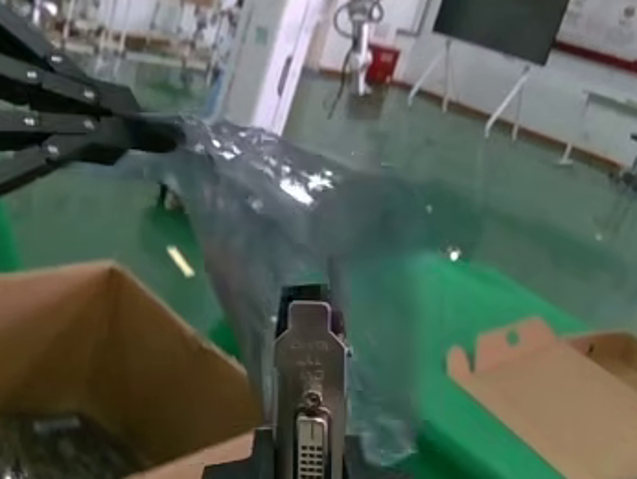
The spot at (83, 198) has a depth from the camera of 3.0 m.
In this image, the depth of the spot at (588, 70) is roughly 7.5 m.
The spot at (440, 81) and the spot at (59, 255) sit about 6.3 m from each other.
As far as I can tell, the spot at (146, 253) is 2.7 m from the camera.
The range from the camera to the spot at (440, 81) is 8.1 m.
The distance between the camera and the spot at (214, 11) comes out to 5.7 m.
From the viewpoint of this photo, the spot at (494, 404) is 1.0 m away.
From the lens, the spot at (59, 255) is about 2.5 m away.
